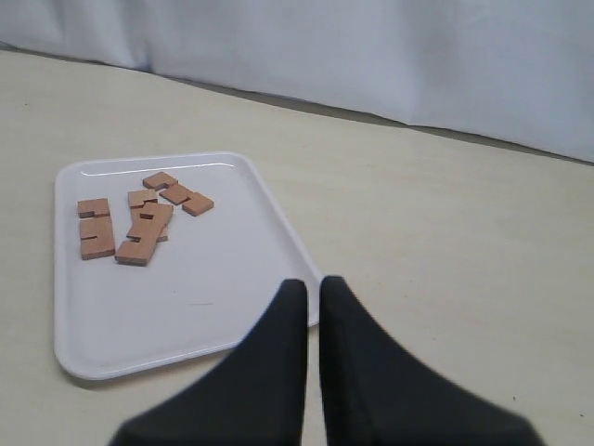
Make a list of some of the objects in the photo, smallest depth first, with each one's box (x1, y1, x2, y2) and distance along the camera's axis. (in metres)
- white plastic tray: [55, 152, 320, 380]; 0.361 m
- brown wooden block: [115, 203, 173, 266]; 0.374 m
- brown wooden block: [80, 216, 115, 260]; 0.384 m
- brown wooden block: [126, 208, 168, 242]; 0.402 m
- brown wooden block: [78, 198, 110, 218]; 0.419 m
- brown wooden block: [128, 189, 158, 208]; 0.438 m
- brown wooden block: [182, 192, 214, 216]; 0.443 m
- brown wooden block: [160, 184, 193, 205]; 0.455 m
- brown wooden block: [143, 172, 178, 190]; 0.467 m
- white curtain: [0, 0, 594, 161]; 0.579 m

